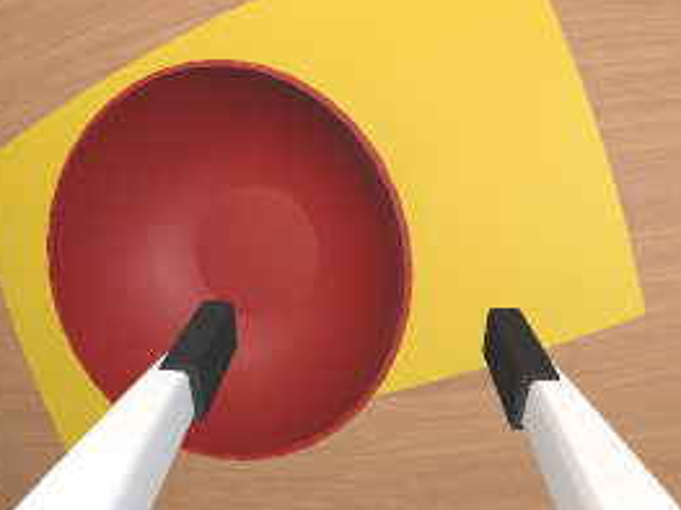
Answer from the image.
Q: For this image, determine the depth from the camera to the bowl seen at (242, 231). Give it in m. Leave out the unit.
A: 0.277
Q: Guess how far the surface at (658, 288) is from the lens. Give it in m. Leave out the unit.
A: 0.239
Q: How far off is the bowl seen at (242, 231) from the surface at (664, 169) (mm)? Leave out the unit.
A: 235
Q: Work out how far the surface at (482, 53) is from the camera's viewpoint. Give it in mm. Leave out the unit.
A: 242
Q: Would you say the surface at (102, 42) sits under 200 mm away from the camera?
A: no
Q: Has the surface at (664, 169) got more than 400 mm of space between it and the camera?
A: no
